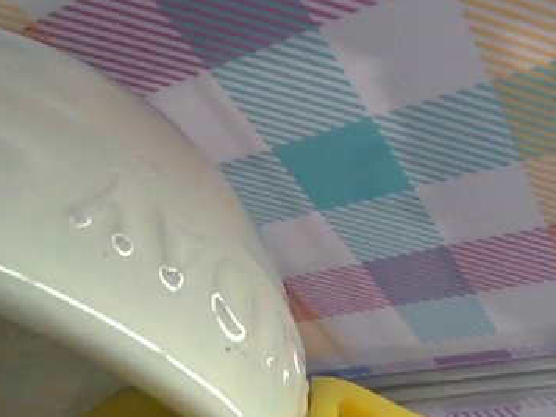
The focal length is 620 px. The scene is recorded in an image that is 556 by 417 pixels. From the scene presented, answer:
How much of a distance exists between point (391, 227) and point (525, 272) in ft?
0.473

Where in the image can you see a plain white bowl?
(30, 203)

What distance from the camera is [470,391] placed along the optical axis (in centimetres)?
73.8

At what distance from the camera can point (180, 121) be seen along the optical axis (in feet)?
1.579

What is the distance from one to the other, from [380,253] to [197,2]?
0.304 meters

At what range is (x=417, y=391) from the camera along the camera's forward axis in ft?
2.521

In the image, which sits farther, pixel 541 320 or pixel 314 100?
pixel 541 320

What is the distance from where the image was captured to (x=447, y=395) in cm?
75.2

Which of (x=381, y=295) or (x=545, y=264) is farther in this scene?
(x=381, y=295)

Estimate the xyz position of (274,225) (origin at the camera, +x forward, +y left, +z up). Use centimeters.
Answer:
(57.5, 0.4, -1.6)

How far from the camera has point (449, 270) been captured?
23.57 inches

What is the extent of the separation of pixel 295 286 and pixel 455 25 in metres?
0.348

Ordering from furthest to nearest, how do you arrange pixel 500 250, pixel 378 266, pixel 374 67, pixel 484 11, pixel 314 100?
pixel 378 266
pixel 500 250
pixel 314 100
pixel 374 67
pixel 484 11

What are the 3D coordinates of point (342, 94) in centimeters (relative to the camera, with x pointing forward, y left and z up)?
(44.1, -4.7, 8.3)

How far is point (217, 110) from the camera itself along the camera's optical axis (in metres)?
0.468

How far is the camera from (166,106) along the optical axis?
1.544 ft

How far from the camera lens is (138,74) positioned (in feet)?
1.473

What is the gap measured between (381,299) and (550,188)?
227 mm
